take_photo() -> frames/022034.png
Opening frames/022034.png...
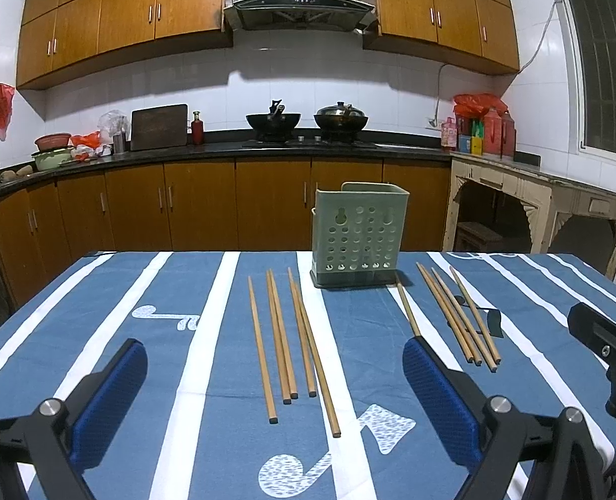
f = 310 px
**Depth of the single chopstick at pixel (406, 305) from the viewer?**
Around 41 cm.

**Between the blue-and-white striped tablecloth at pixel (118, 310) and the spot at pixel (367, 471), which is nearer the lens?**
Going with the spot at pixel (367, 471).

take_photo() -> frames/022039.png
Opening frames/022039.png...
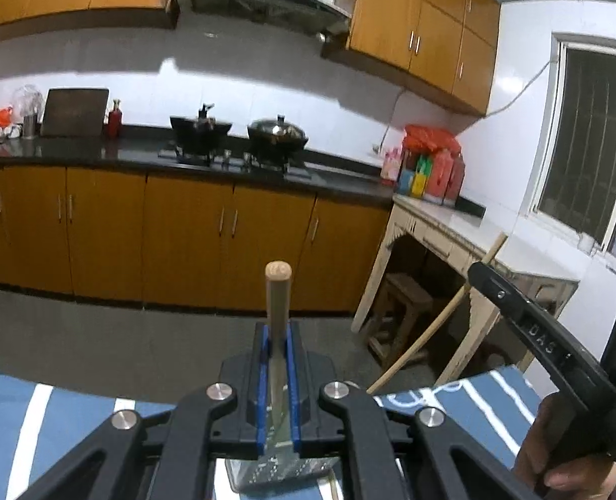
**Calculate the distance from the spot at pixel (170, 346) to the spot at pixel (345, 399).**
About 138 cm, straight-line.

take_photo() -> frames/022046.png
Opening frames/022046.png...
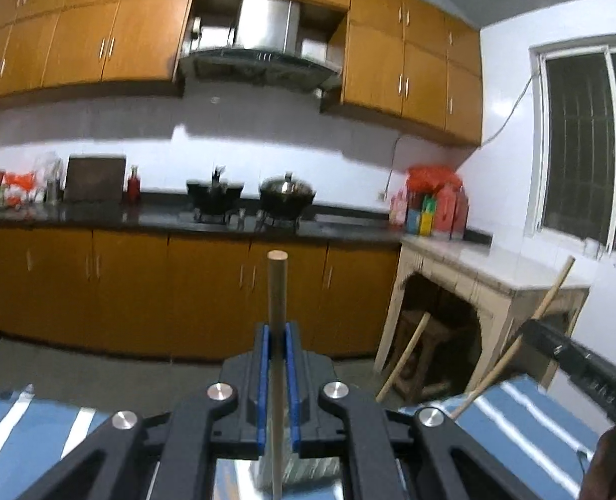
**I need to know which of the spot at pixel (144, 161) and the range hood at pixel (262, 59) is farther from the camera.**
The spot at pixel (144, 161) is further.

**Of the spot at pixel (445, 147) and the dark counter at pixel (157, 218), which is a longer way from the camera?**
That would be the spot at pixel (445, 147).

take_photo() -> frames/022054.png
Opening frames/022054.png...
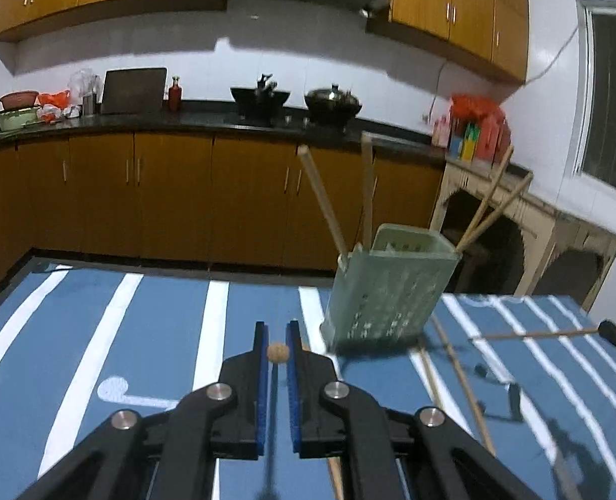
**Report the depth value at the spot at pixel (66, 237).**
I'd say 133 cm.

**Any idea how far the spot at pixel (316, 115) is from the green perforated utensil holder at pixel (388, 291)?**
About 147 cm apart.

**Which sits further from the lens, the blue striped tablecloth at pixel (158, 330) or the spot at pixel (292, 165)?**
I'd go with the spot at pixel (292, 165).

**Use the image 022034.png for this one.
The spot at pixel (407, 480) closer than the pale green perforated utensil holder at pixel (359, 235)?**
Yes.

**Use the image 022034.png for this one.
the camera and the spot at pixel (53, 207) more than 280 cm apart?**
No.

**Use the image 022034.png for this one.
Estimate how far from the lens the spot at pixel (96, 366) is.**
That's 25 cm.

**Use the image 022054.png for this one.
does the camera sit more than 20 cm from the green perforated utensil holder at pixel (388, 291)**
Yes.

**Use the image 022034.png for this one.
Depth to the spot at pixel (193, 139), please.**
Somewhere near 187 cm.

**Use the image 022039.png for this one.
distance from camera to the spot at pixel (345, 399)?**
Its depth is about 7 cm.

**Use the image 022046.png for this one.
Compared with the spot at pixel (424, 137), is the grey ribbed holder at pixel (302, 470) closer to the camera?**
Yes.

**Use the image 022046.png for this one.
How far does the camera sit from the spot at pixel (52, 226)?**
Depth: 110 cm.

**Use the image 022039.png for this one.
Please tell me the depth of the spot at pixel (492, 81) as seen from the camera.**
About 166 cm.

